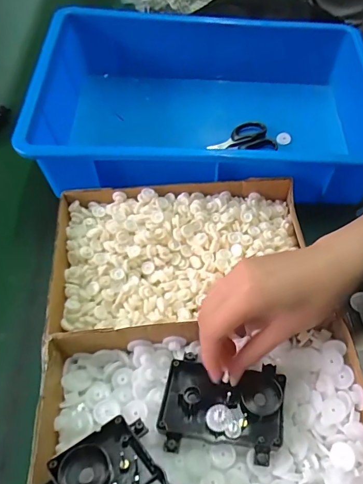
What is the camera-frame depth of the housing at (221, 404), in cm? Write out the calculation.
Edge pixels: (159, 411), (283, 410)
Real size parallel to the image plane ≈ 10.6 cm
Size in the image = √((283 − 159)² + (411 − 410)²) = 124 px
Focal length ≈ 400 px
Depth = focal length × real size ÷ size in the image = 400 × 10.6 ÷ 124 = 34.2 cm
